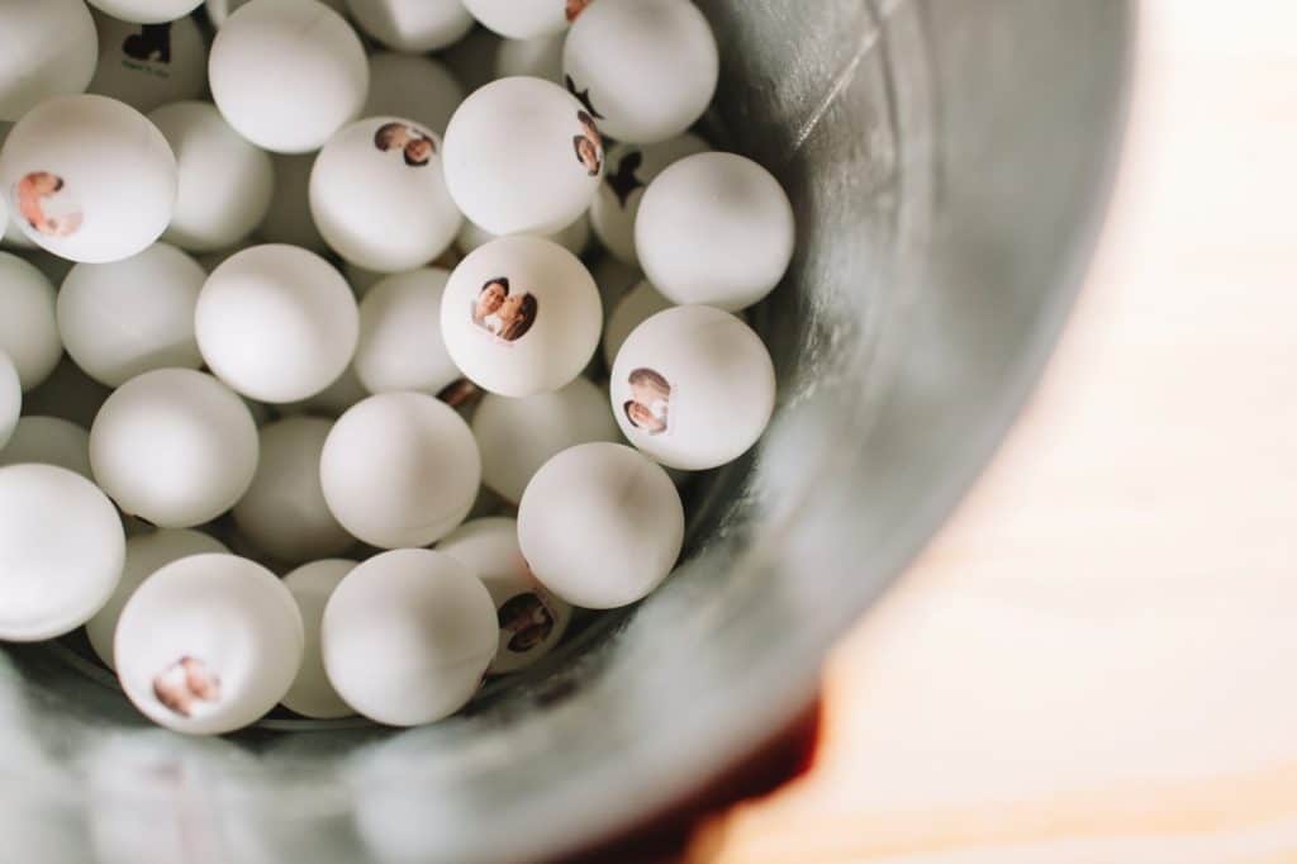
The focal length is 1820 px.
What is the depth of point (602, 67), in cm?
42.5
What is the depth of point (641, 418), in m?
0.403
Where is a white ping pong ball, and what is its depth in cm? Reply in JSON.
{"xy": [209, 644], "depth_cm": 37.4}
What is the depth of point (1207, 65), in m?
0.485
